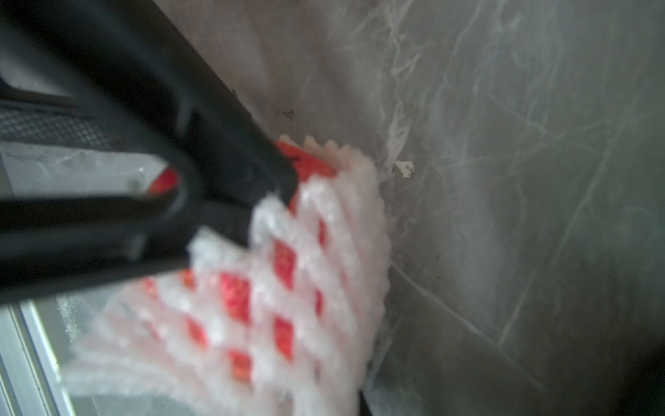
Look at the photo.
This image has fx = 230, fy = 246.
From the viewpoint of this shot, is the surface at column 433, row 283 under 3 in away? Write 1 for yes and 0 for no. 0
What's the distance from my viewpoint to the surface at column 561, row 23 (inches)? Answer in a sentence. The distance between the lens and the surface at column 561, row 23 is 3.3 in.
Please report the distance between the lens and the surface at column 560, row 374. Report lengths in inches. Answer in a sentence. Measured from the camera, the surface at column 560, row 374 is 3.4 in away.
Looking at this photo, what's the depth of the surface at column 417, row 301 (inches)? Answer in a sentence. From the lens, the surface at column 417, row 301 is about 3.7 in away.
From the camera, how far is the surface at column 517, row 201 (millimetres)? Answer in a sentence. The z-distance from the camera to the surface at column 517, row 201 is 87 mm.
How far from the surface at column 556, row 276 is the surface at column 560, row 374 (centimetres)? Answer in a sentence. The distance from the surface at column 560, row 374 to the surface at column 556, row 276 is 3.3 cm.
